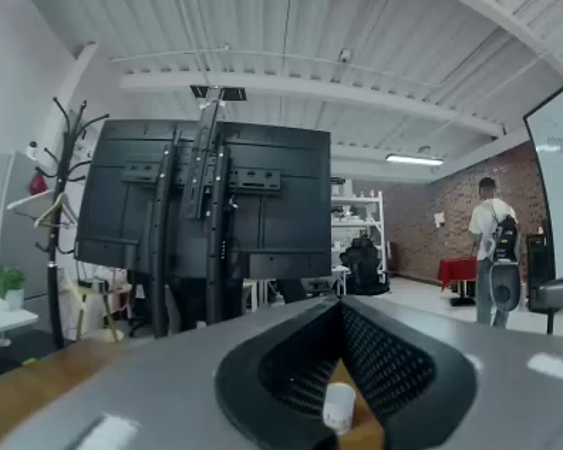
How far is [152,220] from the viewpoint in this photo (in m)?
0.72

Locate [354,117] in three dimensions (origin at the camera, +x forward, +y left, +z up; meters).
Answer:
(2.637, -0.971, 1.522)

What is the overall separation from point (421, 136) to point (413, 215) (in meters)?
2.05

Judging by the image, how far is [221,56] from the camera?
1809mm

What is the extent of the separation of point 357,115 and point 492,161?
8.355ft

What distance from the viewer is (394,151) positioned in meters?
3.55

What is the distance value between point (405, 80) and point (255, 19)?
1687 mm

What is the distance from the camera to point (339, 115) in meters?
2.65

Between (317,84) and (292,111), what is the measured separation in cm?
70.5

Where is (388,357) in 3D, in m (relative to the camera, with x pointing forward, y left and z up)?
(0.073, -0.039, -0.055)

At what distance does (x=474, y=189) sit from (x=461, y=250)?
3.885 feet

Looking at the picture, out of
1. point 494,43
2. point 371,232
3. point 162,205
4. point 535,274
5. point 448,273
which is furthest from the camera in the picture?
point 371,232

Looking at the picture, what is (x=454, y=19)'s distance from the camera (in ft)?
2.88

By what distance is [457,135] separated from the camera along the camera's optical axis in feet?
8.48

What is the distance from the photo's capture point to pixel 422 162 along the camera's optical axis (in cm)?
304.3

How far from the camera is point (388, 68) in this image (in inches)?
65.28

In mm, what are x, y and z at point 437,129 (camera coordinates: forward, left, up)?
(2490, -2330, 1456)

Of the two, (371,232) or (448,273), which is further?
(371,232)

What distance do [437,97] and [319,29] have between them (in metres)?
1.75

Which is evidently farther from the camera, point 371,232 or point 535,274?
point 371,232

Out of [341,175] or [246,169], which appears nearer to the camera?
[246,169]

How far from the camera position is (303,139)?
911 mm

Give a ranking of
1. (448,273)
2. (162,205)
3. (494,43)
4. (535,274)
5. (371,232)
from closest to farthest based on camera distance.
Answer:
(162,205)
(494,43)
(535,274)
(448,273)
(371,232)
